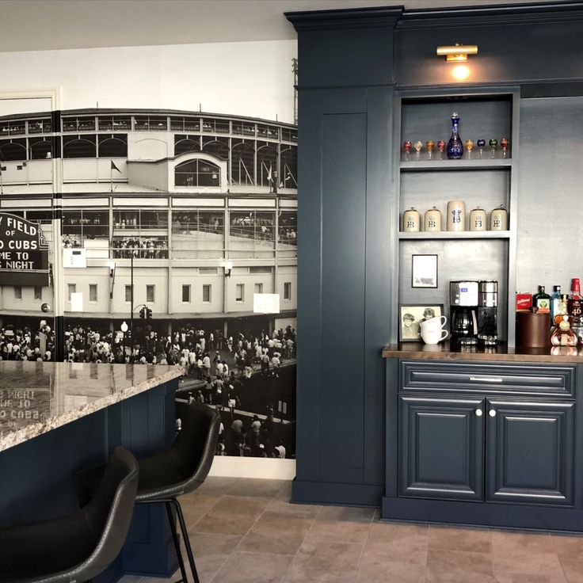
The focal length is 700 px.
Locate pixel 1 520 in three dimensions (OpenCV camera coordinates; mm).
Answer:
(-936, 739, 2248)

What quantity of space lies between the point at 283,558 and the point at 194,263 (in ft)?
6.95

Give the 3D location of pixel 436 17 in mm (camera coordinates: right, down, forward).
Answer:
(838, -1577, 4008)

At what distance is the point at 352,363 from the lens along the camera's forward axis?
4.11 m

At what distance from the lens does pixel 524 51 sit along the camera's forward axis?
3955mm

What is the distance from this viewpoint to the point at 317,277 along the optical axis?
163 inches

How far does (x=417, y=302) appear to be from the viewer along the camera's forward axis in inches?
175

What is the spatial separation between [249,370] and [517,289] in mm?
1814

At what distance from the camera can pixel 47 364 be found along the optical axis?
3229 mm

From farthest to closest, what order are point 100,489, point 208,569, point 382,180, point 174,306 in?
point 174,306 > point 382,180 > point 208,569 > point 100,489

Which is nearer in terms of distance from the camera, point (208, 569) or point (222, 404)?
point (208, 569)

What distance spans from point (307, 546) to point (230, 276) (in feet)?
6.21

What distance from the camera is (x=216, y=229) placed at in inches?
184

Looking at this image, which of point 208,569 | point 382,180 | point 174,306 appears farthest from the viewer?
point 174,306

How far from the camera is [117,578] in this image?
302 cm

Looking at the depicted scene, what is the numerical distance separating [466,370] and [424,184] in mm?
1286

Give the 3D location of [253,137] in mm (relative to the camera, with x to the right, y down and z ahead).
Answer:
(-250, -1022, 4613)

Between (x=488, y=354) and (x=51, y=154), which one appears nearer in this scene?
(x=488, y=354)

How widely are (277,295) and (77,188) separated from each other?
1.61m

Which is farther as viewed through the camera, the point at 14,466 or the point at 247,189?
the point at 247,189

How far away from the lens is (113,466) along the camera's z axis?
2031 millimetres

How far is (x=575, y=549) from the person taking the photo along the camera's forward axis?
343 cm

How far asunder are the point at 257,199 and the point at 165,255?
742 mm
